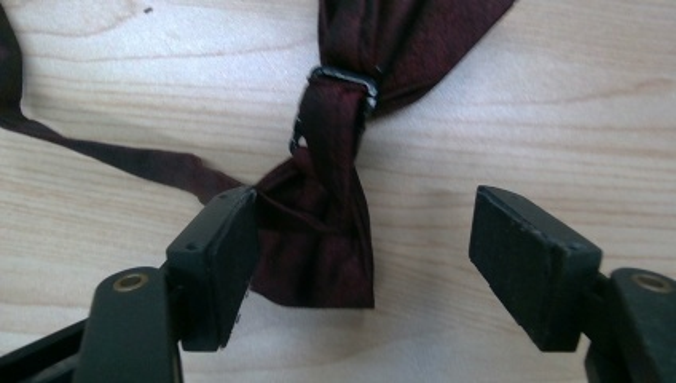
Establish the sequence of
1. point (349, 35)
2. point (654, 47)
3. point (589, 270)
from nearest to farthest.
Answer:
point (589, 270)
point (349, 35)
point (654, 47)

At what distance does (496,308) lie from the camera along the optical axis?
125 mm

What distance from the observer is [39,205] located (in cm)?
12.5

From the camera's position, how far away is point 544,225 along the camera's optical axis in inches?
2.85

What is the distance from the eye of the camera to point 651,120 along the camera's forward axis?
0.373ft

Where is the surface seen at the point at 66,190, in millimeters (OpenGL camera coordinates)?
(-98, 0, -124)

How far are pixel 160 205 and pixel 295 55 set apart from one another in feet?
0.232

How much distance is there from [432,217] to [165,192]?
0.095 m

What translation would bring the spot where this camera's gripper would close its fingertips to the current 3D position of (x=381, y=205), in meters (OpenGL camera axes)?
(0.007, 0.002, -0.008)

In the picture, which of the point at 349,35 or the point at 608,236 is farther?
the point at 608,236

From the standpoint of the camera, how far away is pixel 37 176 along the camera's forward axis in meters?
0.123

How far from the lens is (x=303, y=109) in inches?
3.53

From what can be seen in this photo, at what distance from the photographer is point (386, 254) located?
0.404 feet

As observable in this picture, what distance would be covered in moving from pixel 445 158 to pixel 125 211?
0.115 metres

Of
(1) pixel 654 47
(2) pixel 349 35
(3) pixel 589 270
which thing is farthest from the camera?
(1) pixel 654 47

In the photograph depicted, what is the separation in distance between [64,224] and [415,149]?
0.129 metres

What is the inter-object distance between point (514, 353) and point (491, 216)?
2.88 inches

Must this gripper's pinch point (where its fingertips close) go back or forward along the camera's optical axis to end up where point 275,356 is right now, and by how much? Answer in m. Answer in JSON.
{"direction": "forward", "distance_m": 0.018}

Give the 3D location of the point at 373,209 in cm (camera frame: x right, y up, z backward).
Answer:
(1.3, -0.7, -12.1)

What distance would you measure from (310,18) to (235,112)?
0.130 feet

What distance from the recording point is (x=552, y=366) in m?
0.127

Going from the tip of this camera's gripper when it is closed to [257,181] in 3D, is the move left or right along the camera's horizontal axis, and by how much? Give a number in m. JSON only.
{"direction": "left", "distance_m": 0.036}

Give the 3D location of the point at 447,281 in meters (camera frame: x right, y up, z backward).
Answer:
(0.039, -0.032, -0.124)

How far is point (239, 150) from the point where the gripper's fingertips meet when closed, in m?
0.048

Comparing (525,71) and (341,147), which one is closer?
(341,147)

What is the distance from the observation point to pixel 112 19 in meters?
0.115
